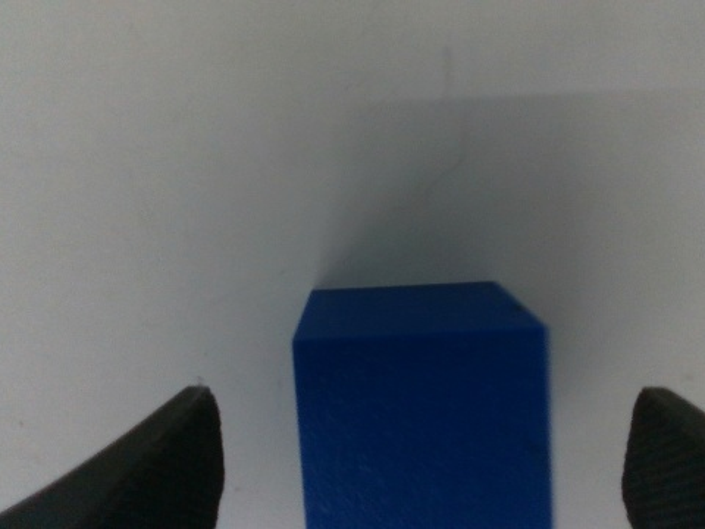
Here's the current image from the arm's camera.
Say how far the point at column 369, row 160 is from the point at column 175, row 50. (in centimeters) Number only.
5.5
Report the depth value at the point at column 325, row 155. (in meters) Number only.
0.172
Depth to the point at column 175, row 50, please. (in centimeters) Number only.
16.8
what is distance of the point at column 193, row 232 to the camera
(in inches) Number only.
6.9
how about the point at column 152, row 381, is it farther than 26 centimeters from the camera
No.
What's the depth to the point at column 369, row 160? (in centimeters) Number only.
17.2
